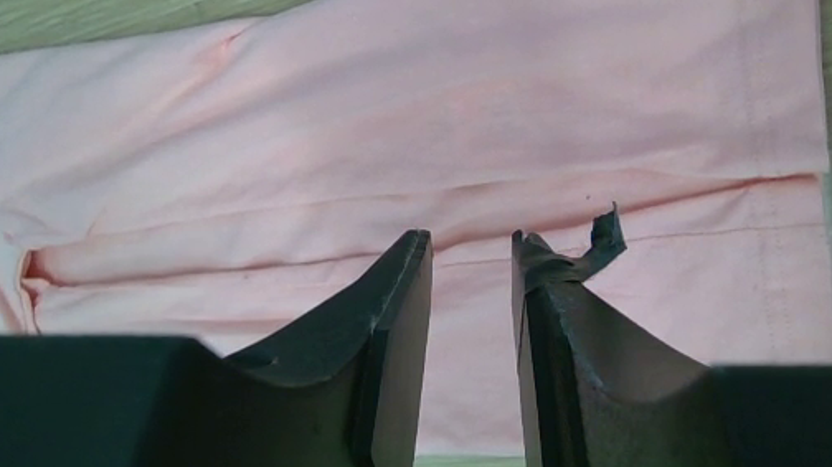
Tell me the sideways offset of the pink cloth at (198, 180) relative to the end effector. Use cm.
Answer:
Close to 14.2 cm to the left.
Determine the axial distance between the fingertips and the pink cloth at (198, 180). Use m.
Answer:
I'd say 0.124 m.
